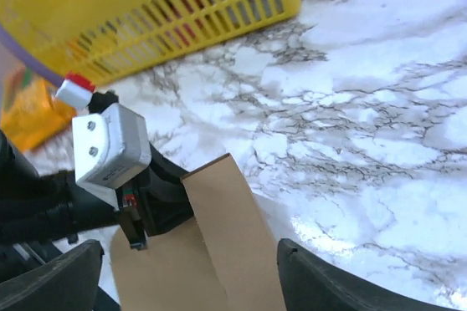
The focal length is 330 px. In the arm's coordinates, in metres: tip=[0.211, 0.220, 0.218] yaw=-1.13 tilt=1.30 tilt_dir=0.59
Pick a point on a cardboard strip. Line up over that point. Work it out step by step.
Cardboard strip: at (237, 236)
Where the gripper would land: (263, 278)
Error right in the picture ≈ -0.017 m
Error up in the picture ≈ 0.034 m
Picture right, in the arm's axes = (cos(yaw), sin(yaw)) = (cos(-1.13), sin(-1.13)) = (0.427, -0.904)
Picture up, in the arm's axes = (-sin(yaw), cos(yaw)) = (0.904, 0.427)
Move = error right × picture right + error up × picture up = -0.017 × (0.427, -0.904) + 0.034 × (0.904, 0.427) = (0.023, 0.030) m
New position = tip + move = (0.211, 0.220) + (0.023, 0.030) = (0.234, 0.250) m
Length of the move = √(0.023² + 0.030²) = 0.038 m
Lined up before moving (within 0.02 m)? 0.038 ≥ 0.02, so no
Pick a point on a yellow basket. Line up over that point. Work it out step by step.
Yellow basket: at (105, 41)
Where the gripper would land: (263, 278)
Error right in the picture ≈ -0.204 m
Error up in the picture ≈ 0.348 m
Picture right, in the arm's axes = (cos(yaw), sin(yaw)) = (cos(-1.13), sin(-1.13)) = (0.427, -0.904)
Picture up, in the arm's axes = (-sin(yaw), cos(yaw)) = (0.904, 0.427)
Move = error right × picture right + error up × picture up = -0.204 × (0.427, -0.904) + 0.348 × (0.904, 0.427) = (0.227, 0.333) m
New position = tip + move = (0.211, 0.220) + (0.227, 0.333) = (0.438, 0.553) m
Length of the move = √(0.227² + 0.333²) = 0.403 m
Lined up before moving (within 0.02 m)? 0.403 ≥ 0.02, so no
